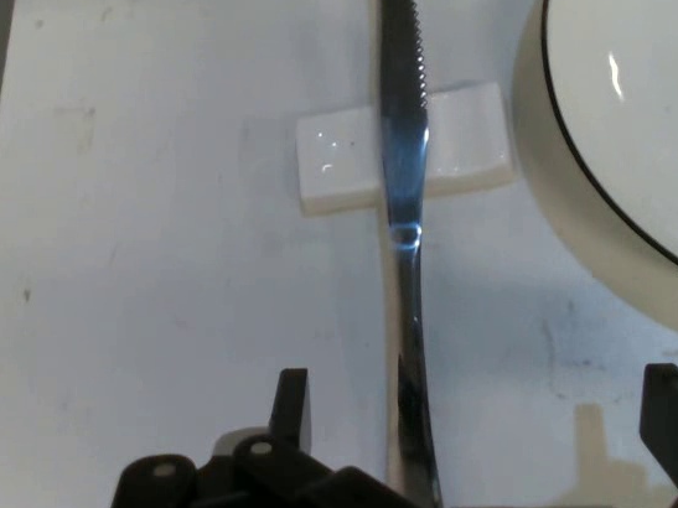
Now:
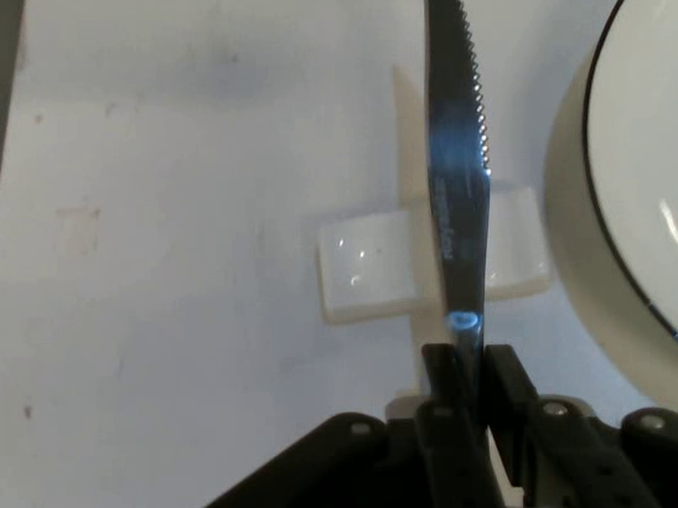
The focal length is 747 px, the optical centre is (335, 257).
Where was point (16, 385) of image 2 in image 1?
[17, 271]
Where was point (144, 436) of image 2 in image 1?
[133, 317]
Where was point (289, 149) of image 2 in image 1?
[273, 51]
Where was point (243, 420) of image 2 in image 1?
[224, 302]
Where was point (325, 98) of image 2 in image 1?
[308, 2]
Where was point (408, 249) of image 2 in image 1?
[378, 141]
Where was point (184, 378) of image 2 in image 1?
[170, 265]
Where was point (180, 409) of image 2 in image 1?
[166, 292]
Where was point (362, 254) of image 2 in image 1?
[335, 145]
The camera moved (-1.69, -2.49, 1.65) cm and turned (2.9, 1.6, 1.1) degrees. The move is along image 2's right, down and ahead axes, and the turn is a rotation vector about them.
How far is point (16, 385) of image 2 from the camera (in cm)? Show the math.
Match in image 1: (17, 271)
Lens distortion: small
Without the rotation = (17, 271) rotated by (-2.9, -1.6, -1.1) degrees = (-8, 316)
Disparity in y = 316 - 385 = -69 px
Pixels from centre = 316 - 257 = 59 px
Depth = (focal length * move down - pixels from centre * move ahead) / disparity = (747 * (-2.49) - 59 * 1.65) / (-69) = (-1860.03 - 97.35) / (-69) = -1957.38 / (-69) = 28.4 cm
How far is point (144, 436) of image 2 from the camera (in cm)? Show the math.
Match in image 1: (133, 317)
Lens distortion: small
Without the rotation = (133, 317) rotated by (-2.9, -1.6, -1.1) degrees = (111, 360)
Disparity in y = 360 - 436 = -76 px
Pixels from centre = 360 - 257 = 103 px
Depth = (focal length * move down - pixels from centre * move ahead) / disparity = (747 * (-2.49) - 103 * 1.65) / (-76) = (-1860.03 - 169.95) / (-76) = -2029.98 / (-76) = 26.7 cm
